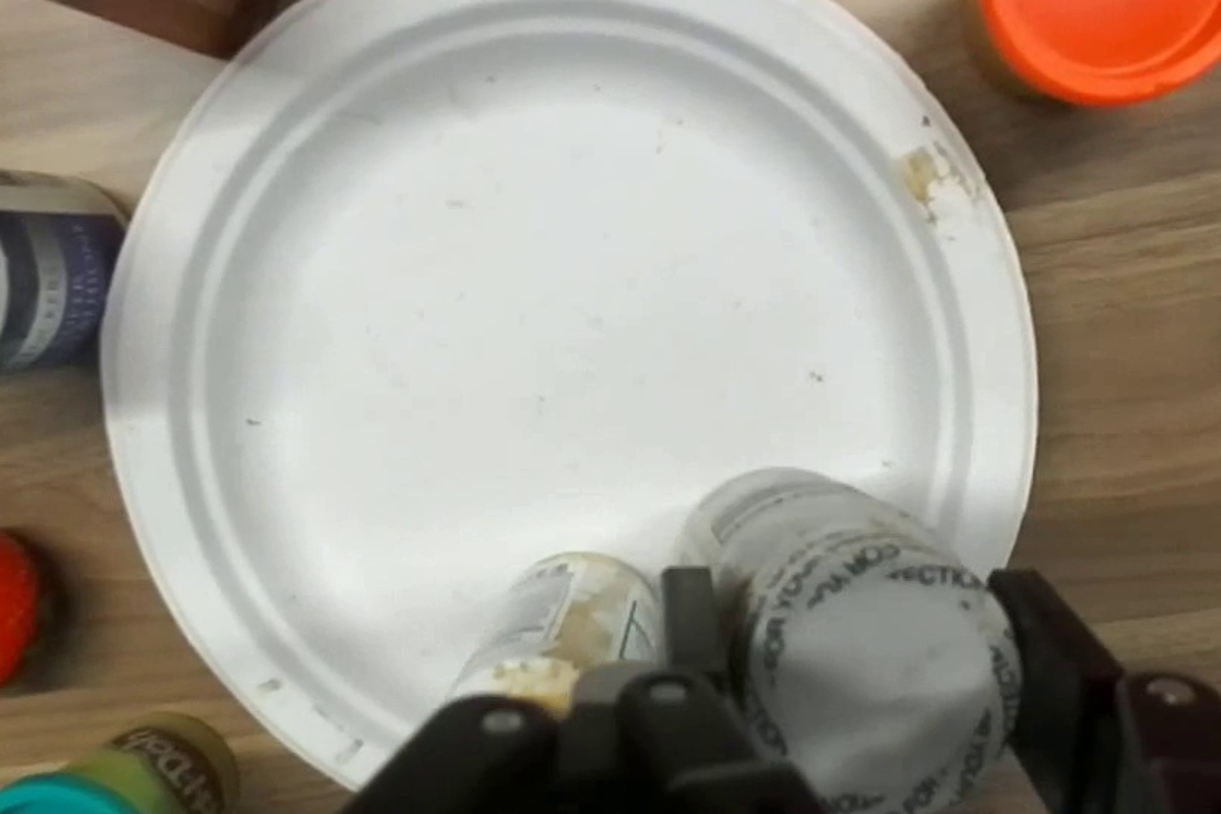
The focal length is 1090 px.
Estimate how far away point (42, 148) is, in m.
0.271
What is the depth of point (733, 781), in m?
0.101
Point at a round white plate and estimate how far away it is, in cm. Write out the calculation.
Position in the image: (591, 274)
Opposite edges: (111, 454), (979, 164)
Size in the image = sqrt((979 - 111)^2 + (454 - 164)^2) = 915 px
Real size ≈ 21.4 cm
Distance = focal length * real size / size in the image = 1090 * 21.4 / 915 = 25.5 cm
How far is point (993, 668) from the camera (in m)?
0.153
